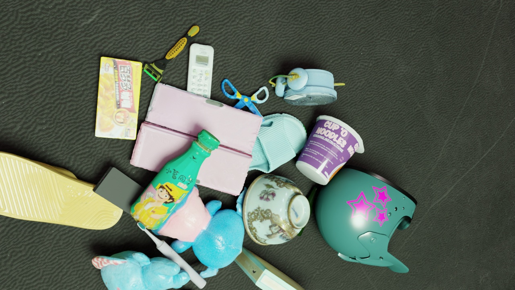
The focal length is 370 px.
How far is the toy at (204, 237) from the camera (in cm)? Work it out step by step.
Edge pixels: (177, 205), (235, 258)
Actual span ~ 16.5 cm
Span in the image = sqrt((235 - 177)**2 + (258 - 205)**2) = 79 px
Distance = focal length * actual span / span in the image = 370 * 16.5 / 79 = 77.3 cm
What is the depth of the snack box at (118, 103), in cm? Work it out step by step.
Edge pixels: (122, 59), (115, 138)
Actual span ~ 15.4 cm
Span in the image = sqrt((122 - 115)**2 + (138 - 59)**2) = 79 px
Distance = focal length * actual span / span in the image = 370 * 15.4 / 79 = 72.1 cm
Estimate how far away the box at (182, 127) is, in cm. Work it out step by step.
Edge pixels: (140, 124), (251, 158)
Actual span ~ 23.5 cm
Span in the image = sqrt((251 - 140)**2 + (158 - 124)**2) = 116 px
Distance = focal length * actual span / span in the image = 370 * 23.5 / 116 = 75.0 cm
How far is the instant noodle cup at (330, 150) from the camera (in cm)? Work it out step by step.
Edge pixels: (345, 122), (316, 183)
Actual span ~ 15.1 cm
Span in the image = sqrt((345 - 316)**2 + (183 - 122)**2) = 68 px
Distance = focal length * actual span / span in the image = 370 * 15.1 / 68 = 82.2 cm
